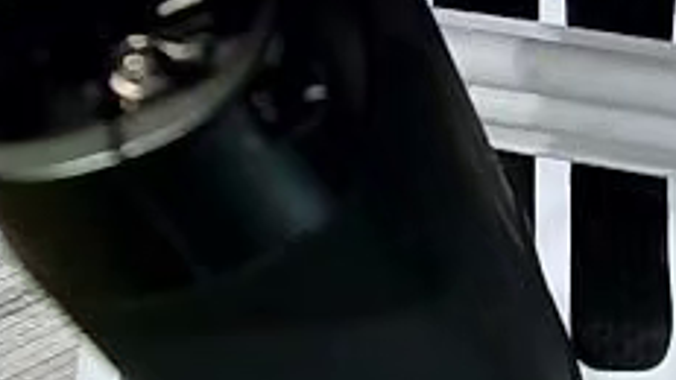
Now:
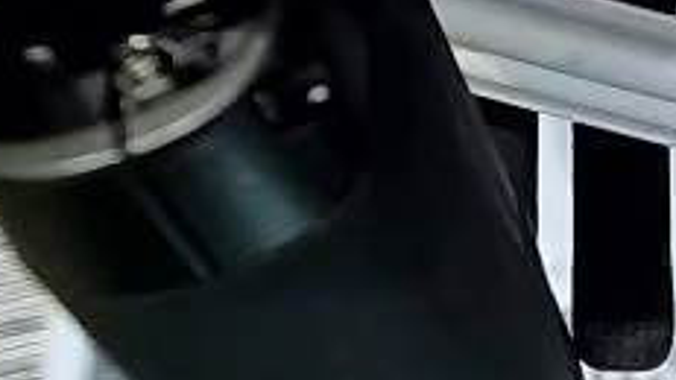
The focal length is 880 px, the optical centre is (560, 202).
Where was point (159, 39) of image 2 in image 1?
on the gripper
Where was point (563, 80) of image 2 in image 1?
moved
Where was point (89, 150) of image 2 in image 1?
on the gripper
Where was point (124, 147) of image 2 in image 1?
on the gripper
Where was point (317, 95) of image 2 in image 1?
on the gripper
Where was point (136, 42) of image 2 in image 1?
on the gripper
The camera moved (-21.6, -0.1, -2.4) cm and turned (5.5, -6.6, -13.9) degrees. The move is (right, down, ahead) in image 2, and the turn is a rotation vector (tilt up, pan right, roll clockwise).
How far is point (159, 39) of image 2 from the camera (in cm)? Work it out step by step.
In image 1: it moves with the camera, so can't triangulate
Estimated depth ≈ 5.6 cm
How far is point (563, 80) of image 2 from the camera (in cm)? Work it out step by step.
In image 1: it moved, so can't triangulate
Estimated depth ≈ 10.8 cm
